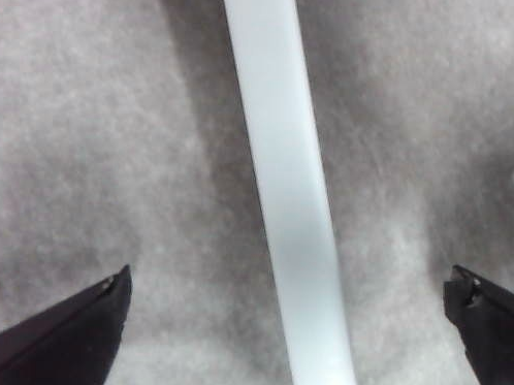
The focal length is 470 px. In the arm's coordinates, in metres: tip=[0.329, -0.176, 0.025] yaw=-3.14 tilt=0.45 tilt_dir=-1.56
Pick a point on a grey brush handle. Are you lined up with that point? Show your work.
Grey brush handle: at (289, 210)
Going straight down, the gripper lands at: (291, 283)
Error right in the picture ≈ 0.000 m
Error up in the picture ≈ 0.020 m
Picture right, in the arm's axes = (cos(yaw), sin(yaw)) = (cos(-3.14), sin(-3.14)) = (-1.000, -0.002)
Picture up, in the arm's axes = (-sin(yaw), cos(yaw)) = (0.002, -1.000)
Move = error right × picture right + error up × picture up = 0.000 × (-1.000, -0.002) + 0.020 × (0.002, -1.000) = (0.000, -0.020) m
New position = tip + move = (0.329, -0.176) + (0.000, -0.020) = (0.329, -0.196) m
Distance to move = √(0.000² + (-0.020)²) = 0.02000 m
Lined up (within 0.02 m)? 0.02000 ≥ 0.02, so no
